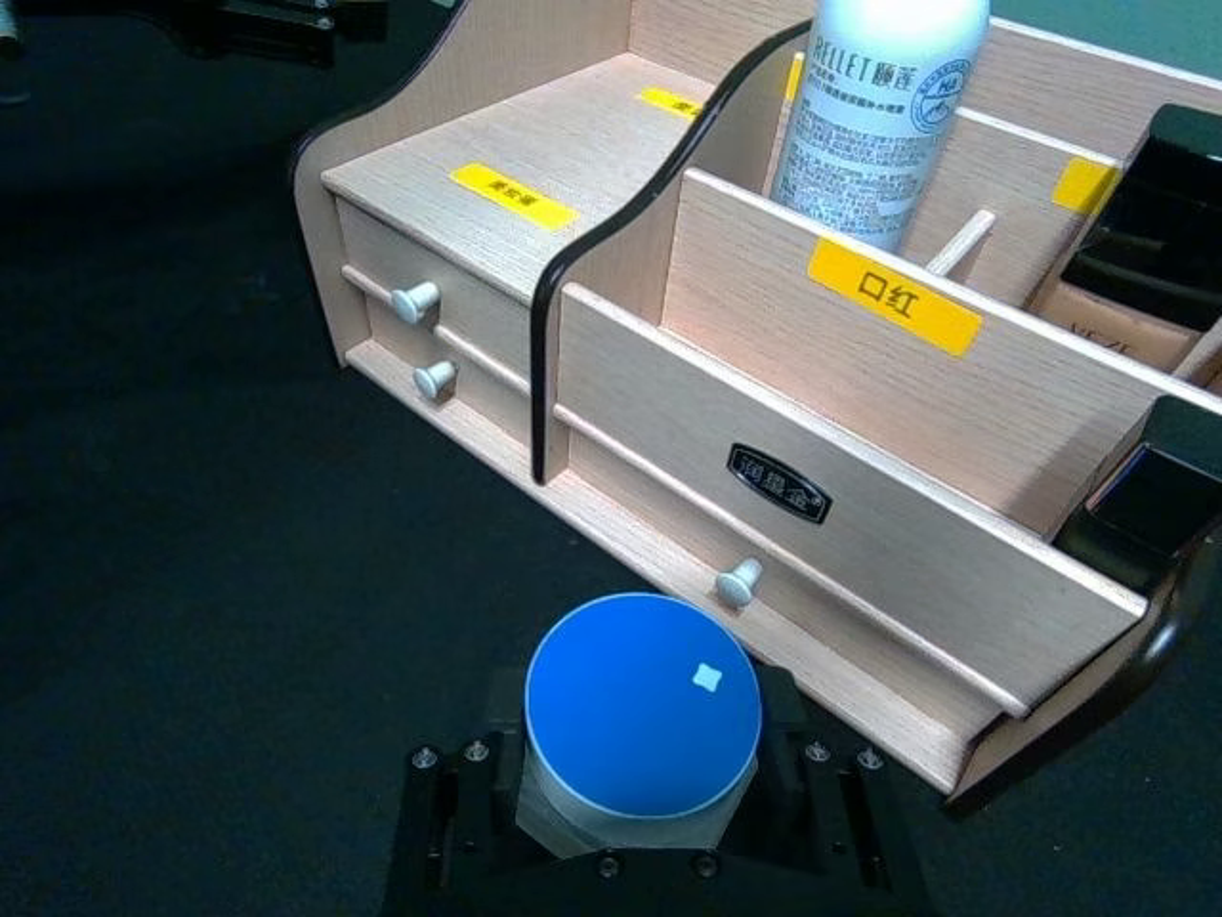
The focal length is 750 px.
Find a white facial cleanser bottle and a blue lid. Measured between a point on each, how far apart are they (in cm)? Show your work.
White facial cleanser bottle: at (890, 96), depth ≈ 19.1 cm
Blue lid: at (640, 696), depth ≈ 15.0 cm
Difference in the image plane ≈ 15.5 cm
Depth difference = 19.1 - 15.0 = 4.1 cm
Straight-line distance = sqrt(difference in the image plane^2 + depth difference^2) = sqrt(15.5^2 + 4.1^2) = 16.0 cm
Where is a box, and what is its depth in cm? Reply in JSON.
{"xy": [839, 438], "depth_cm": 17.8}
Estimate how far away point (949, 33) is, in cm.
18.1
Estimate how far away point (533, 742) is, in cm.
14.4
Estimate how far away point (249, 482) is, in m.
0.27
